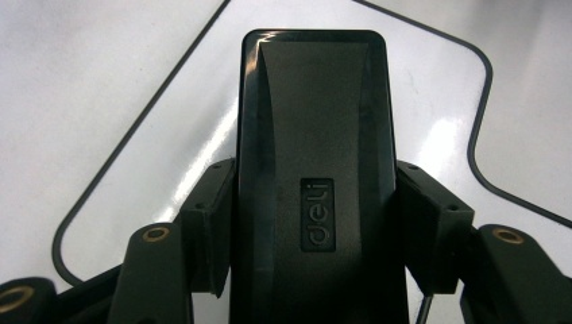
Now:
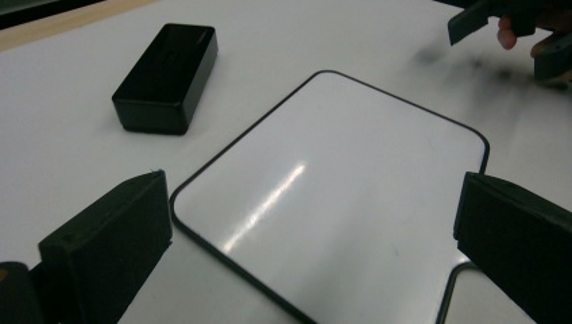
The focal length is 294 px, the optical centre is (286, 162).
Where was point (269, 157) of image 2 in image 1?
[187, 144]
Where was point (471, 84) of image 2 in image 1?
out of view
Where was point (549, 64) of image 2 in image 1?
moved
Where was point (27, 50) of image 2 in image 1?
out of view
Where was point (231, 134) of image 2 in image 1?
[130, 110]
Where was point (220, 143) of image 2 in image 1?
[116, 130]
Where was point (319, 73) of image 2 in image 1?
out of view
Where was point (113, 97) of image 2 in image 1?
out of view
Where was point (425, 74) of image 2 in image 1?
out of view
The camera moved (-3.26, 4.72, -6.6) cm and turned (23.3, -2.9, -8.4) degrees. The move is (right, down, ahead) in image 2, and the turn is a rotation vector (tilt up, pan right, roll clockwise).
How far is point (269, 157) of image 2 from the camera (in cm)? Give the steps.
Same point in image 1: (187, 144)
Lens distortion: small
With the camera's turn undone = (187, 144) rotated by (-23.3, 2.9, 8.4) degrees = (194, 252)
Shift in y = 252 - 157 = 95 px
Pixels from centre = 252 - 162 = 90 px
Depth = (focal length * move down - pixels from centre * move ahead) / shift = (294 * 4.72 - 90 * (-6.6)) / 95 = (1387.68 - (-594)) / 95 = 1981.68 / 95 = 20.9 cm
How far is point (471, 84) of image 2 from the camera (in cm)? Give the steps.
Same point in image 1: out of view, so can't triangulate
Depth by eye ~ 30.0 cm
